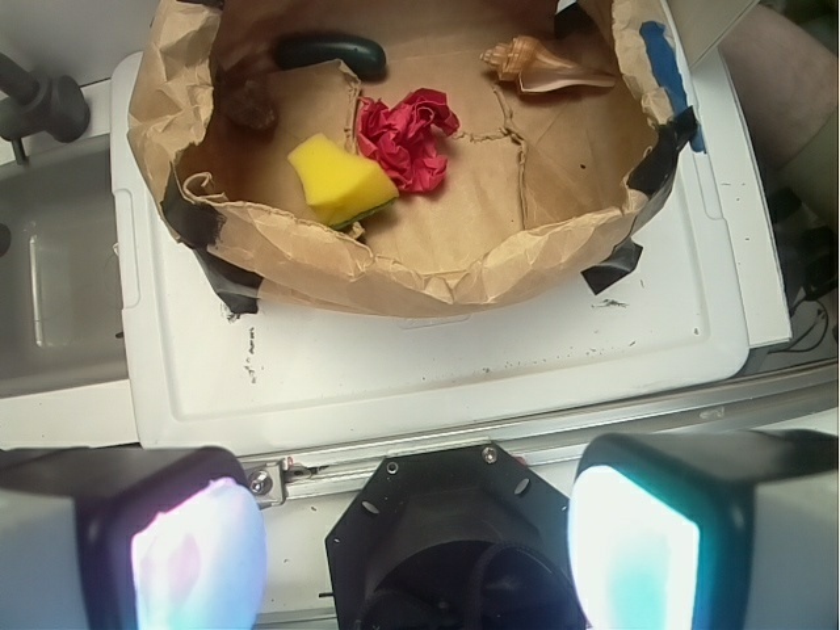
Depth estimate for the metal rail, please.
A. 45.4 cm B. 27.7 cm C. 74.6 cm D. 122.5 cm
B. 27.7 cm

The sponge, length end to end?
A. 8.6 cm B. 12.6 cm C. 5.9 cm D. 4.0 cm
C. 5.9 cm

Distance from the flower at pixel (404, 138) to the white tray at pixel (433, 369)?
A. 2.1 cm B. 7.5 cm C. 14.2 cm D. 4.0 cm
C. 14.2 cm

